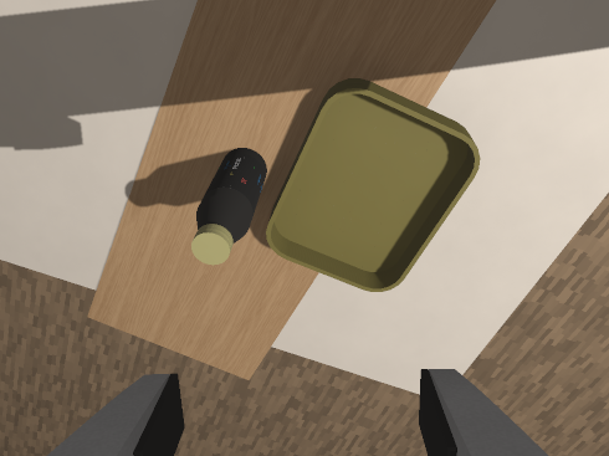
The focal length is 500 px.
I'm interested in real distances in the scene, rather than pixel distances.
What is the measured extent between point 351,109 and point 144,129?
20.6 centimetres

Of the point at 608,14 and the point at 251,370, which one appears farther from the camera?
the point at 251,370

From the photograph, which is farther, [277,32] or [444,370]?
[277,32]

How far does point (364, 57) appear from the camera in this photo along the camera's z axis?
1.455ft

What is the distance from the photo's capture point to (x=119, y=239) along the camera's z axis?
56.8cm

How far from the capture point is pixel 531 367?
176.4cm

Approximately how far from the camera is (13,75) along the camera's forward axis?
479 millimetres

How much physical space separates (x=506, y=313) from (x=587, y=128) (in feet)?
0.756

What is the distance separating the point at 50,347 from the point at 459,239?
1.817m

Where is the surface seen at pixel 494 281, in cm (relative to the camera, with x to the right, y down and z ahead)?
(21.4, 6.0, 56.2)

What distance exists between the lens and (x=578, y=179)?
19.32 inches

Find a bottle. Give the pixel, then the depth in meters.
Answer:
(229,205), 0.405 meters

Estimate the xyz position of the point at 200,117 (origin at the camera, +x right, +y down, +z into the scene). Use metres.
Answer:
(-0.101, -0.108, 0.484)

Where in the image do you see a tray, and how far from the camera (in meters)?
(370, 185), 0.505 meters

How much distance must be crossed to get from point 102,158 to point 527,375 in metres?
1.732

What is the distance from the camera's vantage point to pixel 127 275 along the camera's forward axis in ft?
1.950

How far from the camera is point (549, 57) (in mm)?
434

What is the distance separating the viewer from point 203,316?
0.620 meters

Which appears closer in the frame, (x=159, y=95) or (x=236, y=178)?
(x=236, y=178)
